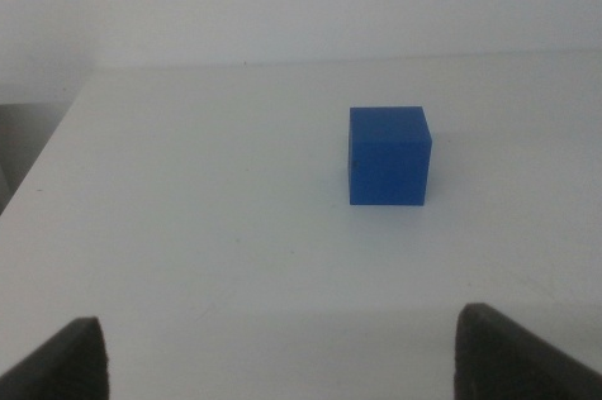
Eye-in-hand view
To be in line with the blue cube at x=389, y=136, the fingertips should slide 0.072 metres to the right.
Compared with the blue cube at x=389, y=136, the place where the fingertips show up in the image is lower.
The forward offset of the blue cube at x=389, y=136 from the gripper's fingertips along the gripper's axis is 0.245 metres.
